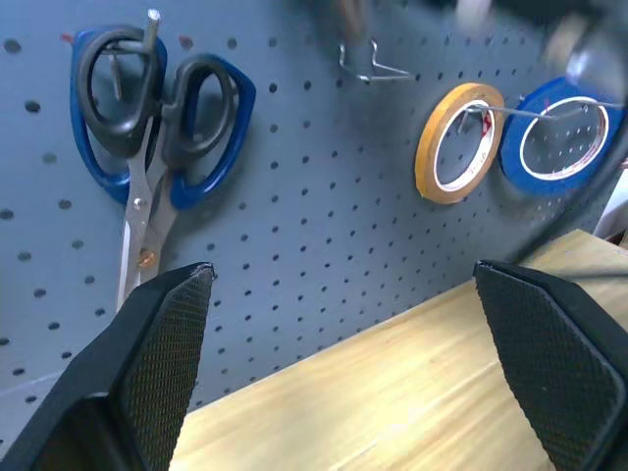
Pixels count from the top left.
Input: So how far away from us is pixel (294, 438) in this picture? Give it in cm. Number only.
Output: 31
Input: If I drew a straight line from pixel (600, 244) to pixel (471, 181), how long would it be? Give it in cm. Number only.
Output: 34
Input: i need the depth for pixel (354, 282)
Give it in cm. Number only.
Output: 36
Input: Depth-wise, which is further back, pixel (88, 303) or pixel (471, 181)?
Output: pixel (471, 181)
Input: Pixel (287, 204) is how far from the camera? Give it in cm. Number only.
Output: 27
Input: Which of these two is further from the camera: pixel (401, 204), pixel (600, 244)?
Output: pixel (600, 244)
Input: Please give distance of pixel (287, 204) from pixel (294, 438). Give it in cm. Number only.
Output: 19
